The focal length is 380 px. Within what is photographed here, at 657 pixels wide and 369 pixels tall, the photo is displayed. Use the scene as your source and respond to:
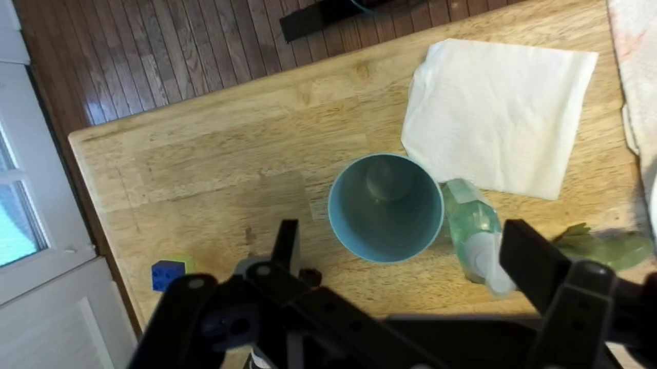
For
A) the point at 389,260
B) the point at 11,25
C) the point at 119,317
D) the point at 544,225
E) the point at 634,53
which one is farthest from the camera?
the point at 119,317

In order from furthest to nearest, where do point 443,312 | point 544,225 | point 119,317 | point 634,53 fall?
point 119,317, point 443,312, point 544,225, point 634,53

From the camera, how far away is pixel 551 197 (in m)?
0.384

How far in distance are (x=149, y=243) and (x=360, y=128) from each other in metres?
0.313

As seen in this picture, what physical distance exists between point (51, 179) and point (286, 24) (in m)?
1.217

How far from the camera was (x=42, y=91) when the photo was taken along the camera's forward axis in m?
1.555

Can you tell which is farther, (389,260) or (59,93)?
(59,93)

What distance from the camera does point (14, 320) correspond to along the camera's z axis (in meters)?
1.326

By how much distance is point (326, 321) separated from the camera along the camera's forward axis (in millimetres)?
86

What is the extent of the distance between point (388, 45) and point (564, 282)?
0.330 m

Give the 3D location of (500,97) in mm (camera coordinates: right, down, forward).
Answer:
(167, -89, 373)

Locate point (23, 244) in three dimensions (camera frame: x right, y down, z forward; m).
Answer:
(-1.205, 0.225, 1.479)

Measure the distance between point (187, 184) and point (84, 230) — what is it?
156.3 cm

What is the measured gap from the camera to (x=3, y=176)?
1.410 m

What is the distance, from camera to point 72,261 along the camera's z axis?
159.3cm

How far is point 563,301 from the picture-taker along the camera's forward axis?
0.304ft

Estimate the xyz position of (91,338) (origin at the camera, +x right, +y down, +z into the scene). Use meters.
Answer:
(-1.017, 0.643, 1.601)

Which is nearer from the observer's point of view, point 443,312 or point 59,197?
point 443,312

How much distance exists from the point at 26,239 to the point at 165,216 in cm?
143.1

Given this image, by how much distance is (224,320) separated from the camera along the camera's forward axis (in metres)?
0.111

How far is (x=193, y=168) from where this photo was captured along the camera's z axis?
1.495ft

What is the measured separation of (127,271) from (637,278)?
23.86 inches

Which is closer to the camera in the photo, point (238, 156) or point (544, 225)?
point (544, 225)
